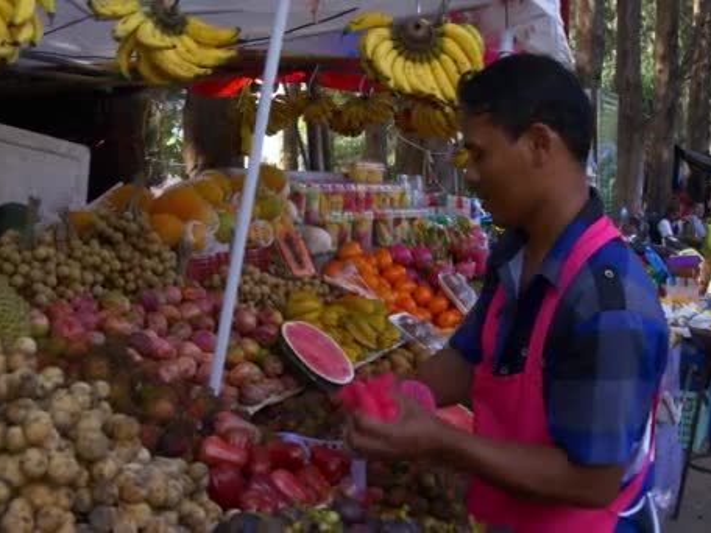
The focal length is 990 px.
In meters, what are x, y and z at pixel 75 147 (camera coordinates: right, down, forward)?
(-1.51, -0.64, 5.41)

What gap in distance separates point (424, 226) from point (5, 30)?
4578 millimetres

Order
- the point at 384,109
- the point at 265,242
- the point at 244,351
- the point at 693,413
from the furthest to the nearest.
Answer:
the point at 384,109, the point at 693,413, the point at 265,242, the point at 244,351

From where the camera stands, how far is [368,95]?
30.7ft

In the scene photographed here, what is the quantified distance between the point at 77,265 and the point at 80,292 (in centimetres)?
13

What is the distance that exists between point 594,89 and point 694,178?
12.7 m

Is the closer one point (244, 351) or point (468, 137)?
point (468, 137)

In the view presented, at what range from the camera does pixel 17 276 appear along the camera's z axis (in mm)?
4086

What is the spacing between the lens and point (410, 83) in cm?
460

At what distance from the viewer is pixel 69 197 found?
5370mm

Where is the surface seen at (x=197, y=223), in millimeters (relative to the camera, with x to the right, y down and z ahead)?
(-816, -222, 5148)

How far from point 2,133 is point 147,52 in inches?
59.8

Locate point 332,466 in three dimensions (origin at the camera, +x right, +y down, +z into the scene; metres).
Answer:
(-0.08, 0.67, 3.33)

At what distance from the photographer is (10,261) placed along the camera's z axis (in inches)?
164

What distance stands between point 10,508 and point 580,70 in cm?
1193

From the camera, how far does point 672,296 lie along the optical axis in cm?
749

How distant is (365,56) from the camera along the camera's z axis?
4.52 m

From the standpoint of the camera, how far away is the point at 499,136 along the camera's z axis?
1.87m

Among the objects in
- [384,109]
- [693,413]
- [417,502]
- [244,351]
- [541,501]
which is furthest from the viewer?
[384,109]

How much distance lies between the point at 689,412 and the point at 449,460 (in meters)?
5.50

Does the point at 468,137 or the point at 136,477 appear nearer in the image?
the point at 468,137

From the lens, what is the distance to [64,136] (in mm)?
8775
